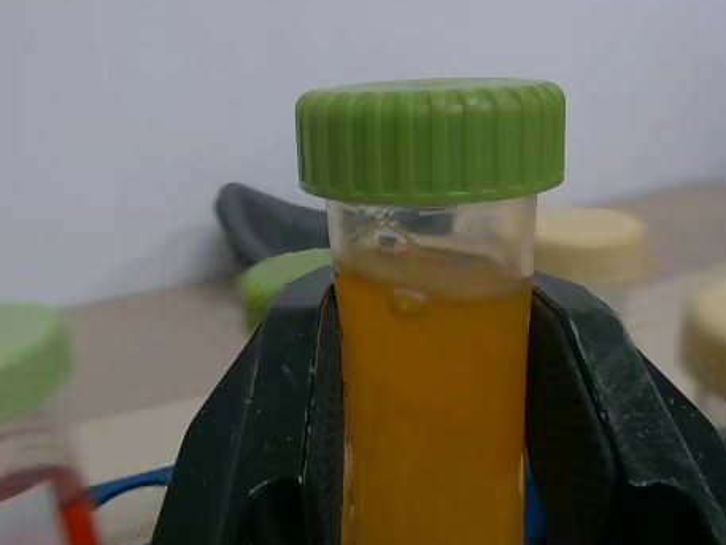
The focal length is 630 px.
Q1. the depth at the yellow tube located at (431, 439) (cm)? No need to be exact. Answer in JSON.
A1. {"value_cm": 8}

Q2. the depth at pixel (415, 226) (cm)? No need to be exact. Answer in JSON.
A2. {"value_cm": 7}

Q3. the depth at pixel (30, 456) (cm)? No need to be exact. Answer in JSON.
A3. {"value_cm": 14}

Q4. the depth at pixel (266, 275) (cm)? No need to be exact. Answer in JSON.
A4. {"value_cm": 15}

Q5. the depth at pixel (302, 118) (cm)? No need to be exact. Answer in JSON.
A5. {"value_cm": 8}

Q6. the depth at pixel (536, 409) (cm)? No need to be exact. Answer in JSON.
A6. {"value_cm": 9}

